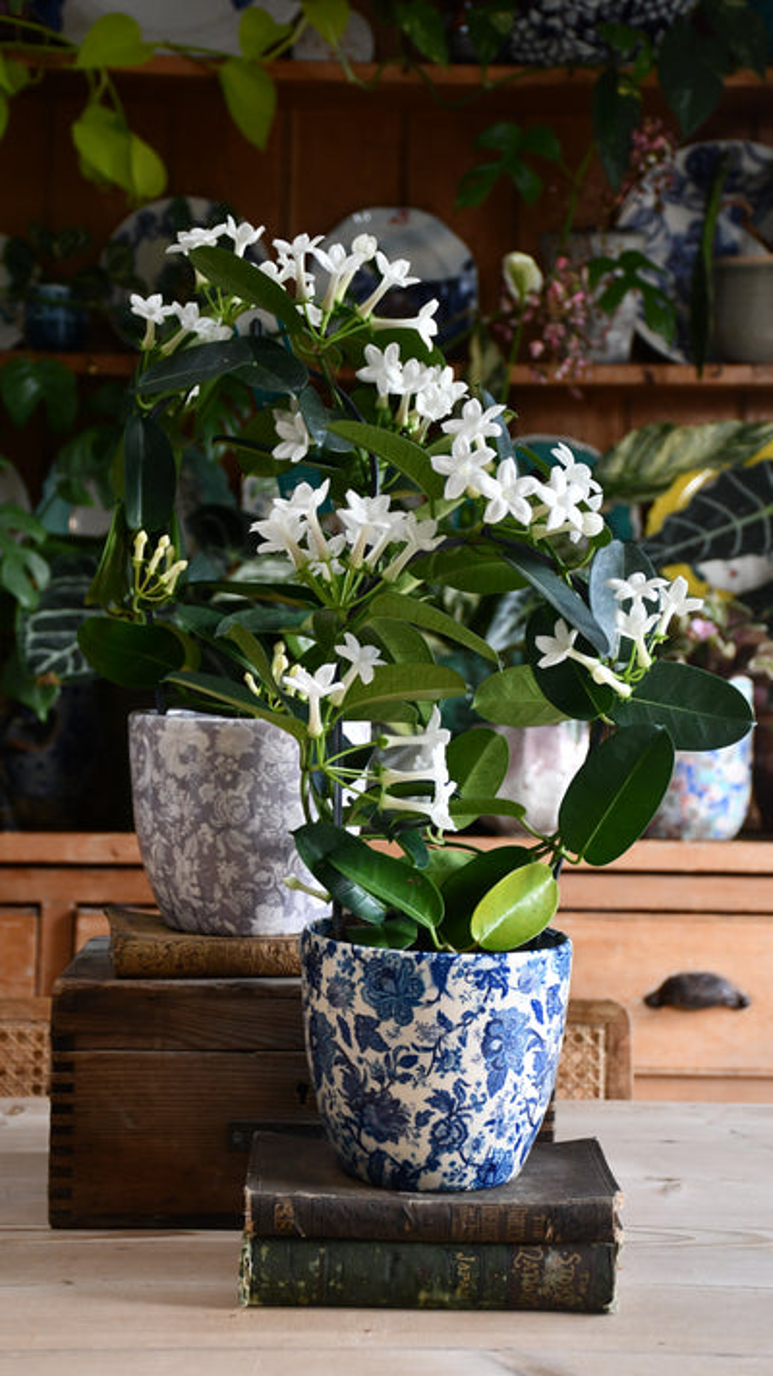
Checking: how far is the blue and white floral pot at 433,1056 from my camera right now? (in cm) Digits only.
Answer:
105
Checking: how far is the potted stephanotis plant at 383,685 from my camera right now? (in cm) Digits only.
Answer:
106
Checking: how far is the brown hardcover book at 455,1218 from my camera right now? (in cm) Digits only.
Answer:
105
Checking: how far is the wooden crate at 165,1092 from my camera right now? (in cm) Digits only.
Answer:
121
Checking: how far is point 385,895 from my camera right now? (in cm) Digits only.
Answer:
104
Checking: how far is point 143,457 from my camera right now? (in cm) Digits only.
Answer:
120
